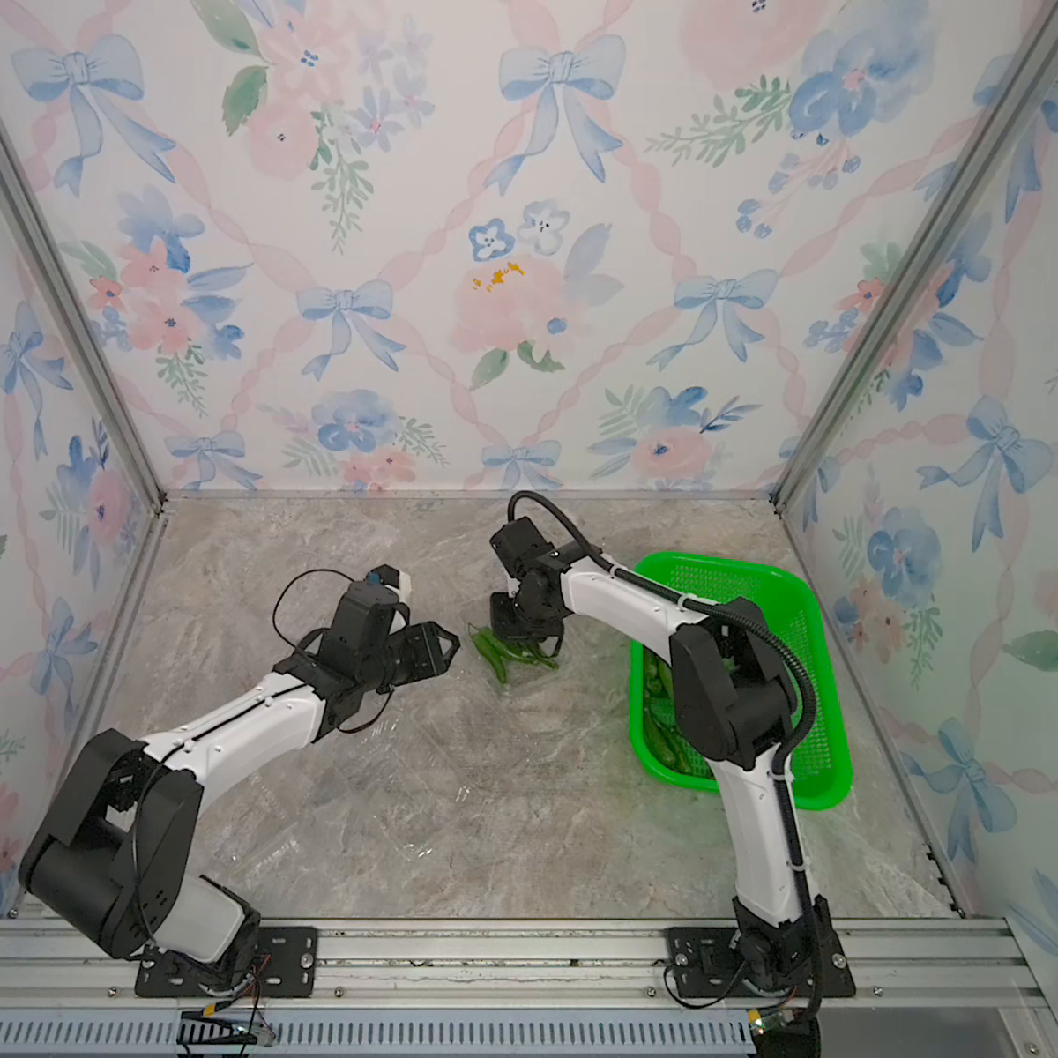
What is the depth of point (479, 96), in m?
0.786
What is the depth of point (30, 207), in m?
0.846
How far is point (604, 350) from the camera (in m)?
1.039
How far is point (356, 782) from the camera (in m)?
0.892
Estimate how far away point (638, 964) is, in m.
0.775
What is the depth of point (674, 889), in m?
0.811
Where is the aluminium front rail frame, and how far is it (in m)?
(366, 971), 0.764 m
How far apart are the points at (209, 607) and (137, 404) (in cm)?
36.7
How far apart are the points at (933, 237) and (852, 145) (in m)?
0.172
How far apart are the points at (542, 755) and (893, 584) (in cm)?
58.7
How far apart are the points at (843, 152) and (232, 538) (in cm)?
104.4
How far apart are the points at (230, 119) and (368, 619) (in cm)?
63.3
